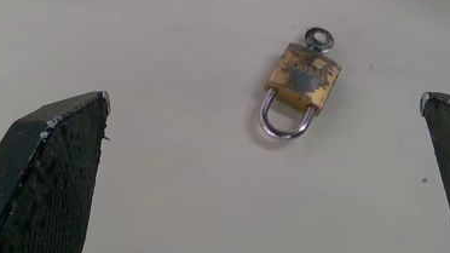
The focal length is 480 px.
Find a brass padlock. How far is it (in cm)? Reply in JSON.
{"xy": [303, 79], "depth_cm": 18.6}
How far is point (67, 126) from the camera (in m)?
0.078
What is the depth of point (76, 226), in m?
0.080
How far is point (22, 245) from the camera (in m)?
0.062
